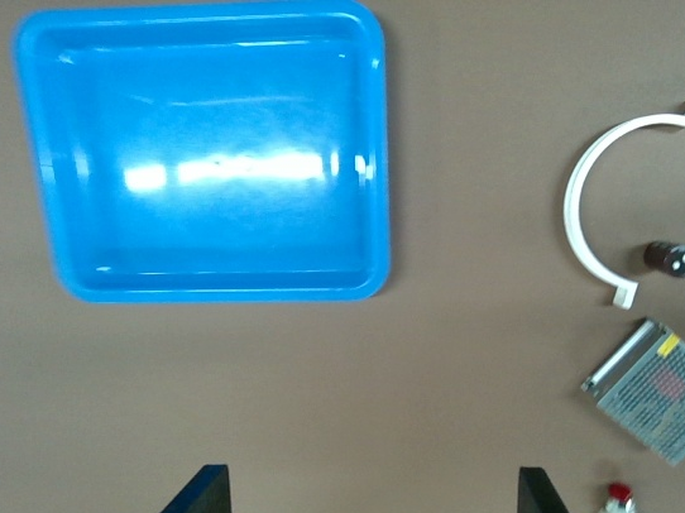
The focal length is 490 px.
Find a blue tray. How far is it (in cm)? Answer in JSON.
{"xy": [207, 138], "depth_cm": 47.1}
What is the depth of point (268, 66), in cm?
45.3
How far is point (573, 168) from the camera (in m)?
0.465
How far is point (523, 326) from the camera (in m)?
0.505
